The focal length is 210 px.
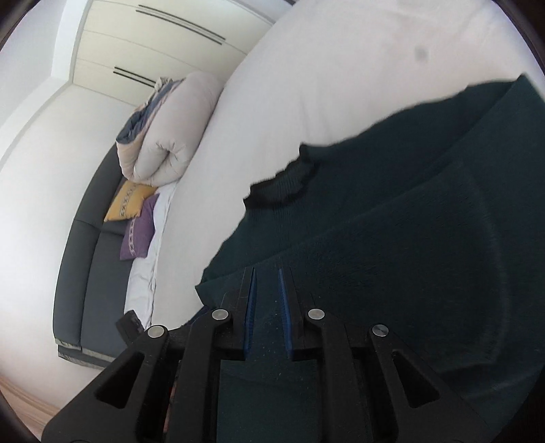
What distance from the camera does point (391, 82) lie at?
155mm

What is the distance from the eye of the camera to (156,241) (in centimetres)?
100.6

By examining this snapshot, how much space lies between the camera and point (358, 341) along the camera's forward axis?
65 mm

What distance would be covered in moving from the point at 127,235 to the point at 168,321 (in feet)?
3.156

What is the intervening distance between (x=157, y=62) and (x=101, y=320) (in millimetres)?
2335

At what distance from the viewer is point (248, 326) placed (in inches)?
2.85

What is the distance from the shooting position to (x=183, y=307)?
0.437 meters

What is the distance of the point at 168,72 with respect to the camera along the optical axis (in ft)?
5.110

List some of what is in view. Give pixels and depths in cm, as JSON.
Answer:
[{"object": "dark sofa", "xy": [89, 273], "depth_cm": 112.4}]

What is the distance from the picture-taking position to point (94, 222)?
4.104 feet

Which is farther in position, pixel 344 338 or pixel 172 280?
pixel 172 280

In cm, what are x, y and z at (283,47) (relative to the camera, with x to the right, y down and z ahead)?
(4.8, -53.8, 48.1)

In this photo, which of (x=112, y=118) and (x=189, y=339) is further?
(x=112, y=118)

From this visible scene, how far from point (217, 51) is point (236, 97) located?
4.437 ft

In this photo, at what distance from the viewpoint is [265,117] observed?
38.4cm

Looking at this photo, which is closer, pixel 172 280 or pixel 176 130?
pixel 172 280

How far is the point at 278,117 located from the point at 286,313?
0.338 meters

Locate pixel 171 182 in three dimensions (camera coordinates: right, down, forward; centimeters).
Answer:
(-58.0, -24.4, 115.5)
